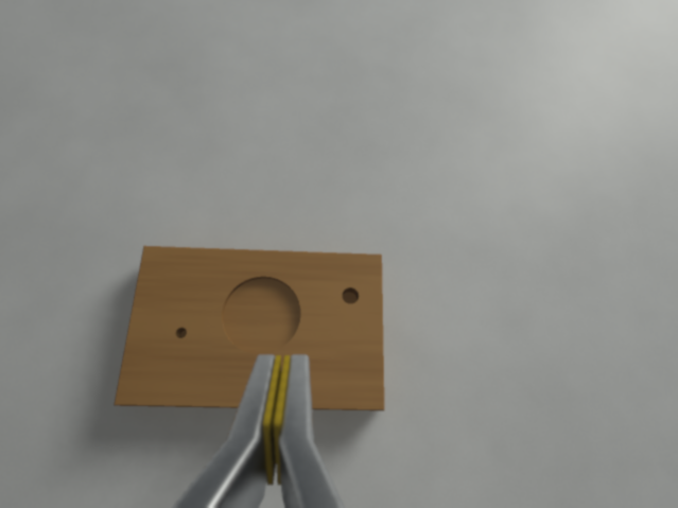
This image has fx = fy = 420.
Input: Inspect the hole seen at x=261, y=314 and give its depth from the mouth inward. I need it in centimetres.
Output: 0.3
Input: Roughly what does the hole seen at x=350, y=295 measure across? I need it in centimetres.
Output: 0.7
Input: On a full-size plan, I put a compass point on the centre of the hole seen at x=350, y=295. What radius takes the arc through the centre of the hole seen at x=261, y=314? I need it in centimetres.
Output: 3.8
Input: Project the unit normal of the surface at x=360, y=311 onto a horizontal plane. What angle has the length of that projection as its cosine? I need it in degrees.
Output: 90
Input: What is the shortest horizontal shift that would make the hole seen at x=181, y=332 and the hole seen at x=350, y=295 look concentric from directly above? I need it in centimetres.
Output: 7.1
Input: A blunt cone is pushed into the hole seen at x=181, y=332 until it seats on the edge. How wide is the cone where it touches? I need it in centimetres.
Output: 0.4
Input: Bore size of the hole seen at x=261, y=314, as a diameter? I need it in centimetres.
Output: 3.3
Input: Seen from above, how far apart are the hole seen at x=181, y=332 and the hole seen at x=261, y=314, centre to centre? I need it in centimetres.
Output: 3.3
